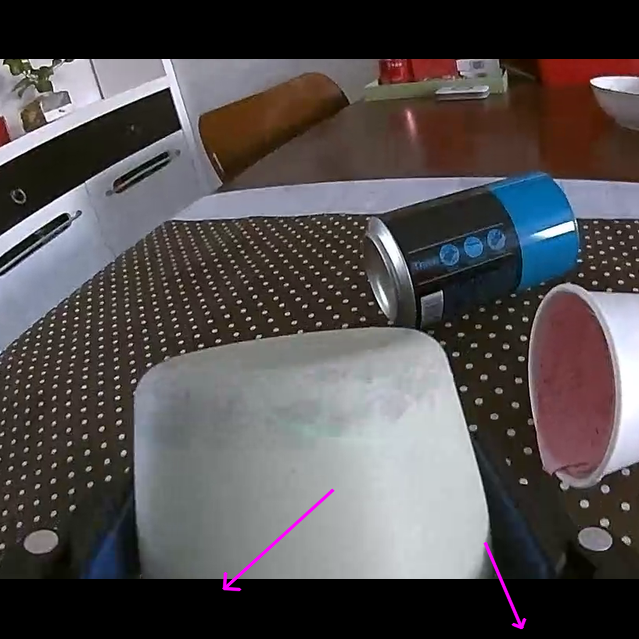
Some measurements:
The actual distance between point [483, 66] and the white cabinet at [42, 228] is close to 111.6 cm.
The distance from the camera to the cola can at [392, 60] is 95.6 cm.
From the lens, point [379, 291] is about 27.1 cm away.
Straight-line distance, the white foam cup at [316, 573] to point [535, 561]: 3.8 cm.
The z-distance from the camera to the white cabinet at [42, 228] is 106.6 cm.
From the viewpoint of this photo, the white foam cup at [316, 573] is 6.9 cm away.
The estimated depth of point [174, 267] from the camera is 41.5 cm.
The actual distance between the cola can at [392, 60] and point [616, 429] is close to 103.2 cm.
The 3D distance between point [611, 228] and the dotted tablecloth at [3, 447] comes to 45.5 cm.
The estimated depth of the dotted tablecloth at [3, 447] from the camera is 25.8 cm.
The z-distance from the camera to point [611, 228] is 31.2 cm.
